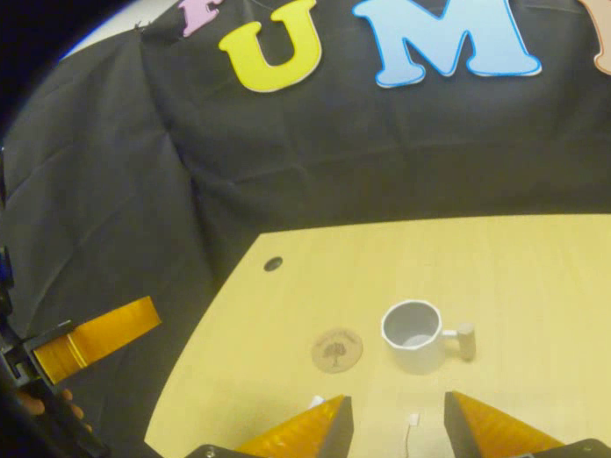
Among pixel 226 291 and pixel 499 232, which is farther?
pixel 226 291

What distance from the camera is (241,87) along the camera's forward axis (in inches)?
26.69

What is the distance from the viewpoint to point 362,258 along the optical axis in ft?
2.023

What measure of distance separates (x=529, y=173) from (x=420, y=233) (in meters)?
0.316

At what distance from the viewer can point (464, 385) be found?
0.274 m

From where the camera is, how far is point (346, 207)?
2.586ft

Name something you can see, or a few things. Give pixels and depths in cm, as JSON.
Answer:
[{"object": "coaster", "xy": [337, 350], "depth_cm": 42.4}, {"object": "cup", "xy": [413, 334], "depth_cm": 35.9}, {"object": "desktop", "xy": [580, 339], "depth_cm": 22.2}]

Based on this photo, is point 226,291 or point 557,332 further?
point 226,291

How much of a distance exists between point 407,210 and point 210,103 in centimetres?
69.7

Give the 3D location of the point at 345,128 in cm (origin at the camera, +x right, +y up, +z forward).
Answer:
(8.0, 27.8, 64.3)

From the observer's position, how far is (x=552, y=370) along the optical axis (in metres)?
0.214

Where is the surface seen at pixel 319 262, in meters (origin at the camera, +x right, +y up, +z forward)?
(0.034, -0.090, 0.665)

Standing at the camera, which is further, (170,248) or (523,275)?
(170,248)

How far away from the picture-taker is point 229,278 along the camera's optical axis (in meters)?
0.794

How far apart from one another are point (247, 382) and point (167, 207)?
2.420ft

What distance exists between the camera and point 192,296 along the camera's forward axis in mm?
1016

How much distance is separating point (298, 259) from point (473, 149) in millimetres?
520

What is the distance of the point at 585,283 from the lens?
0.936 feet
